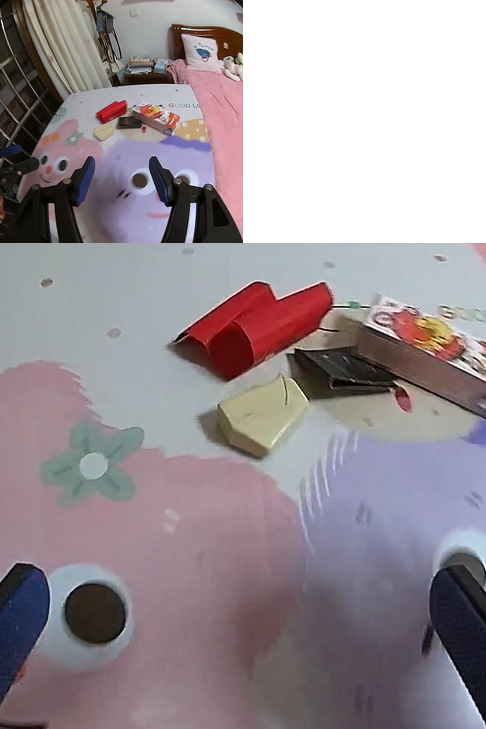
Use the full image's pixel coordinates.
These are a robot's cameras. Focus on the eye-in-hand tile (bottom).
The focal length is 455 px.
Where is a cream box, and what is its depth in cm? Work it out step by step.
Position in the image: (263, 414)
Opposite edges: (225, 438), (306, 398)
Size in pixels = sqrt((306 - 225)^2 + (438 - 398)^2) = 90 px
Real size: about 6.4 cm
Distance from the camera = focal length * real size / size in pixels = 455 * 6.4 / 90 = 32.4 cm
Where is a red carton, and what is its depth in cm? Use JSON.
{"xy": [259, 326], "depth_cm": 32.1}
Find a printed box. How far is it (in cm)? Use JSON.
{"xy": [440, 345], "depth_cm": 33.6}
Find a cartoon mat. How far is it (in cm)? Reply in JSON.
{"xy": [105, 679], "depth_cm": 23.4}
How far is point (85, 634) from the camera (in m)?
0.25
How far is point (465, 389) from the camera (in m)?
0.34
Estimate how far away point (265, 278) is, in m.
0.43
